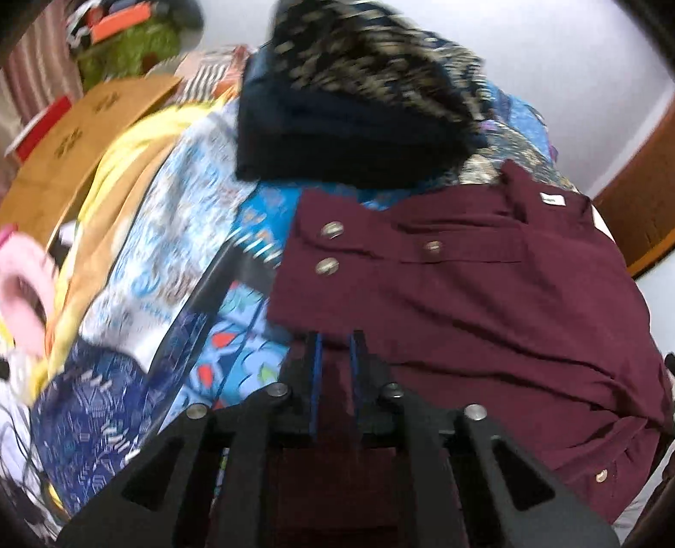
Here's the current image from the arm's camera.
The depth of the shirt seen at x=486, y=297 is 17.1 cm.
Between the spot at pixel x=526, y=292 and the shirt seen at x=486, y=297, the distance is 3.9 cm.
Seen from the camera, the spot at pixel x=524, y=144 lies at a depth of 30.4 cm.
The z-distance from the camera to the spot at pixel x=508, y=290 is 17.1 cm.
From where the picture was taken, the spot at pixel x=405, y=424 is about 6.0 cm away.
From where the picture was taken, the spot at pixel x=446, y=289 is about 18.3 cm away.
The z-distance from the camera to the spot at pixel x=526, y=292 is 16.9 cm.
